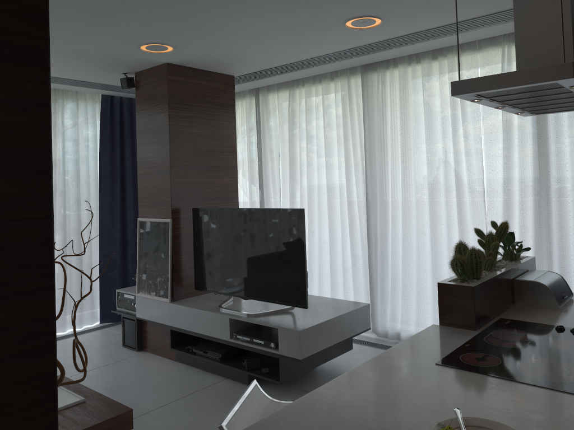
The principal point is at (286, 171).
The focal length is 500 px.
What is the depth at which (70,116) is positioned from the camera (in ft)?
17.5

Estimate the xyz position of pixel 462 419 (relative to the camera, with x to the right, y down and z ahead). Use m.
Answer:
(0.49, 0.70, 1.39)

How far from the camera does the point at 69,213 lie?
5.30m

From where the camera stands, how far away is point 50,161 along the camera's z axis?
300 mm

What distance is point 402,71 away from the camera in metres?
4.39

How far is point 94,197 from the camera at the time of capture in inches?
216

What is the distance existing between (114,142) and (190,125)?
1.66 m

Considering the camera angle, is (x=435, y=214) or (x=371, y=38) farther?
(x=435, y=214)

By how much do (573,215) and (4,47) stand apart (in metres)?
3.99

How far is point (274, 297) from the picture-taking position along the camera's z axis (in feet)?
12.0

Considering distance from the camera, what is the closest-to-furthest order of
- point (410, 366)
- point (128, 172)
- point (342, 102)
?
point (410, 366)
point (342, 102)
point (128, 172)

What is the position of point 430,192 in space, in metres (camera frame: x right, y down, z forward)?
(1.22, 0.18, 4.21)

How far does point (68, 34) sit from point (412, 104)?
9.21 ft

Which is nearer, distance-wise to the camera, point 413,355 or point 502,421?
point 502,421

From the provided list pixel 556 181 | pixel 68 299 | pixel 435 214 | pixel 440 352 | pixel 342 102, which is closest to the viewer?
pixel 440 352

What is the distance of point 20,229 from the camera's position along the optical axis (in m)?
0.28

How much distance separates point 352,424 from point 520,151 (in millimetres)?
2973

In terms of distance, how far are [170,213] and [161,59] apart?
4.29 feet

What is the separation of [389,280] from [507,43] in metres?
2.25

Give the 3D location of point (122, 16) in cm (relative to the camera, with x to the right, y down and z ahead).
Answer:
(-103, -97, 310)

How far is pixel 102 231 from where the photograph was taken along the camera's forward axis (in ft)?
18.1

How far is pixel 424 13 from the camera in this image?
3.25 m
